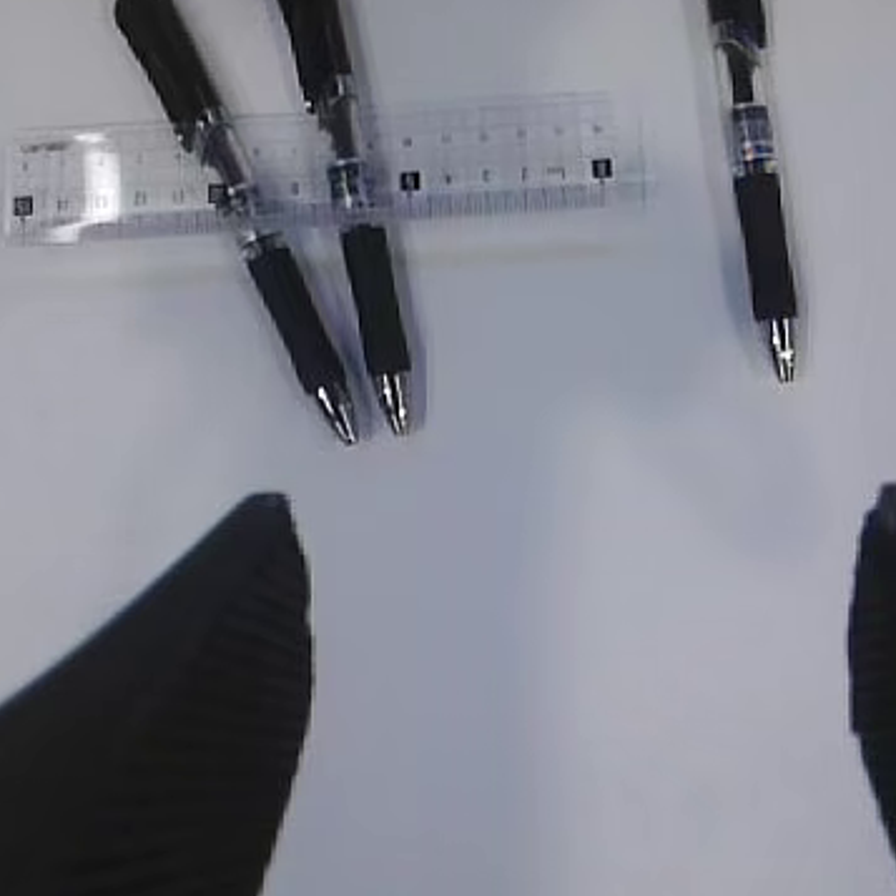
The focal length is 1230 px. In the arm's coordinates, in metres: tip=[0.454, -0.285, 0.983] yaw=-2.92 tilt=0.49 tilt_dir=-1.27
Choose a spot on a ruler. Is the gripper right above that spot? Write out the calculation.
Ruler: at (330, 169)
Going straight down, the gripper lands at: (589, 415)
Error right in the picture ≈ -0.067 m
Error up in the picture ≈ 0.064 m
Picture right, in the arm's axes = (cos(yaw), sin(yaw)) = (cos(-2.92), sin(-2.92)) = (-0.976, -0.220)
Picture up, in the arm's axes = (-sin(yaw), cos(yaw)) = (0.220, -0.976)
Move = error right × picture right + error up × picture up = -0.067 × (-0.976, -0.220) + 0.064 × (0.220, -0.976) = (0.079, -0.048) m
New position = tip + move = (0.454, -0.285) + (0.079, -0.048) = (0.533, -0.333) m
Distance to move = √(0.079² + (-0.048)²) = 0.092 m
Lined up (within 0.02 m)? 0.092 ≥ 0.02, so no
